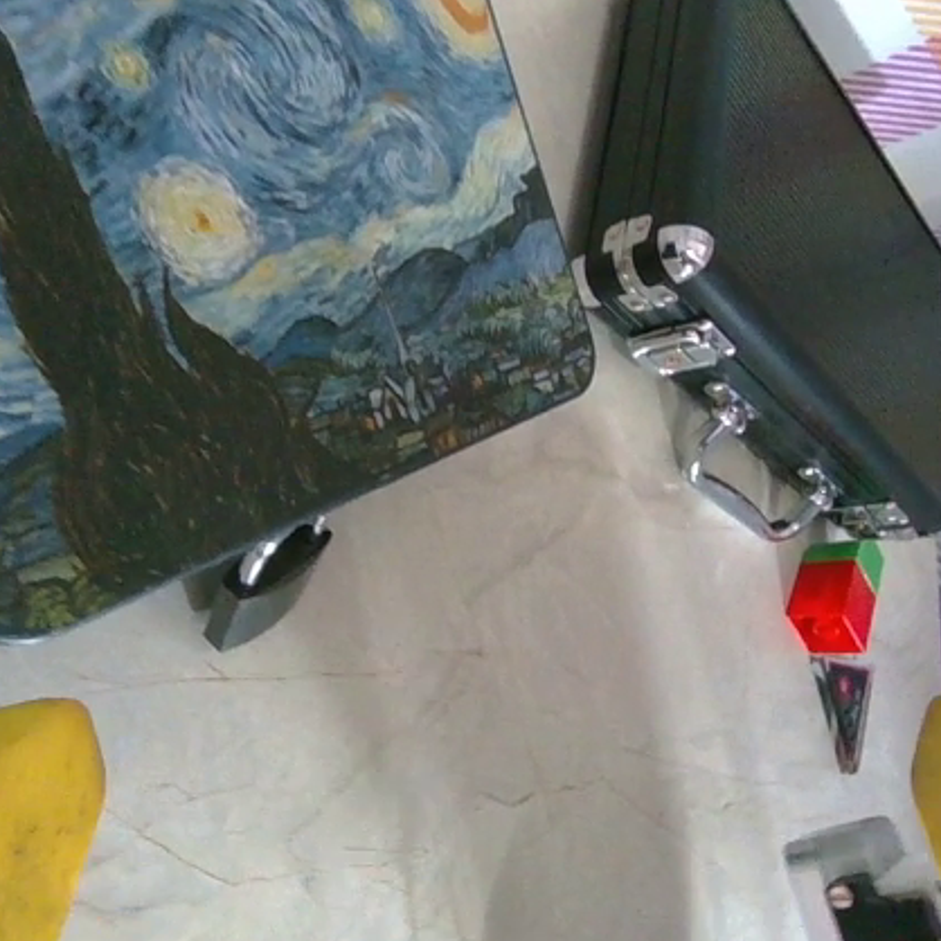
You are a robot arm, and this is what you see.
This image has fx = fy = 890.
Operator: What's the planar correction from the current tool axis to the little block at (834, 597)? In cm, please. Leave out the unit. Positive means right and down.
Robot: 17.7, 21.7
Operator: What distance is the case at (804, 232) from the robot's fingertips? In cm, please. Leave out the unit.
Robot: 36.2
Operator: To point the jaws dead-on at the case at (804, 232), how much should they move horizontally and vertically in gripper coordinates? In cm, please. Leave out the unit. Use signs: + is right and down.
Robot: 14.1, 3.0
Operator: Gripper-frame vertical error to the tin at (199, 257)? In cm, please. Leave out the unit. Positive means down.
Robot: -2.8
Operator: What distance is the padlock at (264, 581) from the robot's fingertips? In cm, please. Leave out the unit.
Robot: 13.1
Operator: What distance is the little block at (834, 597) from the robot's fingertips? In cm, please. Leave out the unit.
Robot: 41.5
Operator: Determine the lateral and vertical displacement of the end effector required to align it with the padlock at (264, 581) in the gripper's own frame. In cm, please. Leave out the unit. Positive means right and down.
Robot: -5.6, 5.6
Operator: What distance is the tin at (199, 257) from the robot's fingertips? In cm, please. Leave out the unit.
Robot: 10.8
